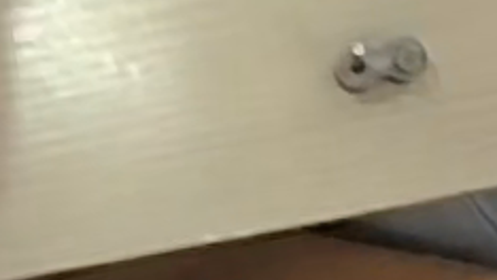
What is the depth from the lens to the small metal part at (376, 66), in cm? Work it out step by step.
Opposite edges: (333, 74), (429, 57)
Physical span parallel to the image plane ≈ 2.6 cm
Apparent span = √((429 − 333)² + (74 − 57)²) = 97 px
Focal length ≈ 1240 px
Distance from the camera = focal length × physical span / apparent span = 1240 × 2.6 / 97 = 33.2 cm
